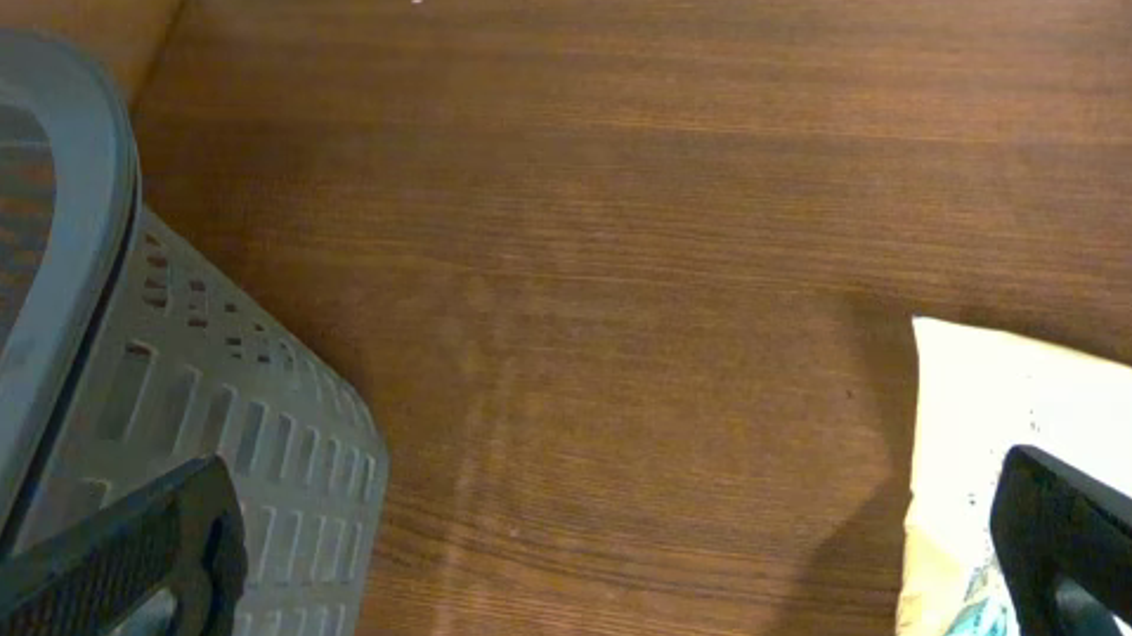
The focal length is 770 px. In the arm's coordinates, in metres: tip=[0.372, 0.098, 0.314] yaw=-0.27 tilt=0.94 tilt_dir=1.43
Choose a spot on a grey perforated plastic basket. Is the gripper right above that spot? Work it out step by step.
Grey perforated plastic basket: pixel (128, 372)
Spot straight below the gripper: (728, 586)
Error right in the image ≈ -0.155 m
Error up in the image ≈ 0.046 m
Image right, in the arm's axes = (cos(yaw), sin(yaw)) = (cos(-0.27), sin(-0.27)) = (0.964, -0.267)
Image up, in the arm's axes = (-sin(yaw), cos(yaw)) = (0.267, 0.964)
Move = error right × image right + error up × image up = -0.155 × (0.964, -0.267) + 0.046 × (0.267, 0.964) = (-0.137, 0.086) m
Target = tip + move = (0.372, 0.098) + (-0.137, 0.086) = (0.235, 0.184) m
Length of the move = √((-0.137)² + 0.086²) = 0.162 m
Lined up (within 0.02 m)? 0.162 ≥ 0.02, so no
